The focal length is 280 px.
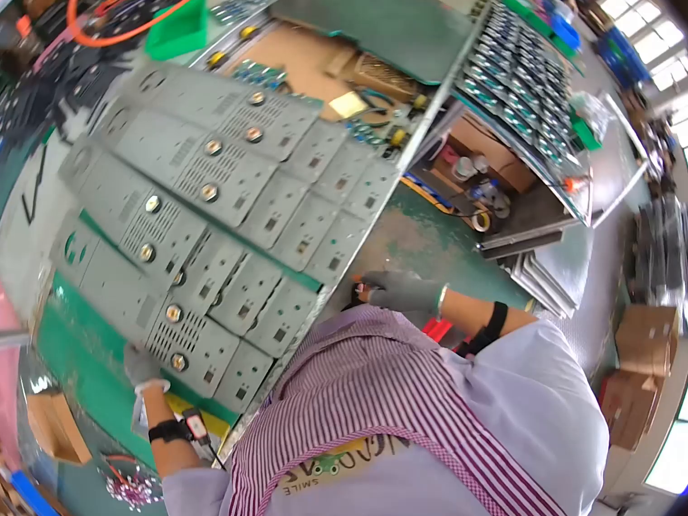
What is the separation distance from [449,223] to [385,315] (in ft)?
3.565

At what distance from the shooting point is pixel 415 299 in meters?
0.373

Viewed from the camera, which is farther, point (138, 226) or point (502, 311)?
point (138, 226)

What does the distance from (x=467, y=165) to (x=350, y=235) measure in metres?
0.932

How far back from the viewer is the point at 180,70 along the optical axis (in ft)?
1.653

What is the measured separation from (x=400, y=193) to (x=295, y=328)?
3.545ft

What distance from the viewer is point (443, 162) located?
129.7 centimetres

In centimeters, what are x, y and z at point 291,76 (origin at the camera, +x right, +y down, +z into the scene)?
(-13.7, -50.8, 64.6)

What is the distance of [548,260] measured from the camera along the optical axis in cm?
139.4

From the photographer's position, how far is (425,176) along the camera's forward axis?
134.4 centimetres

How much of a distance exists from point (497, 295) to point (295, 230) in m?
1.475

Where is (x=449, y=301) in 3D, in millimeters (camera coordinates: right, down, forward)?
(143, 58, 356)

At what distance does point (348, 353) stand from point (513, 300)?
158.1cm

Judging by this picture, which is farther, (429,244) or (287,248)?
(429,244)

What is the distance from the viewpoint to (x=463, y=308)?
346mm

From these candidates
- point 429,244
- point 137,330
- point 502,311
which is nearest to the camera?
point 502,311

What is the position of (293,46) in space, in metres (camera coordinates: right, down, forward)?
(-0.136, -0.631, 0.639)

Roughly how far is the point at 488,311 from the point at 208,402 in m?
0.537

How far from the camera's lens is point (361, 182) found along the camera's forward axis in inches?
21.16

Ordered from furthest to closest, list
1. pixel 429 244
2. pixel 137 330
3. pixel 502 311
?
pixel 429 244 → pixel 137 330 → pixel 502 311

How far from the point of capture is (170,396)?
0.429 metres

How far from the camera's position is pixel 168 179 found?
45.3 cm
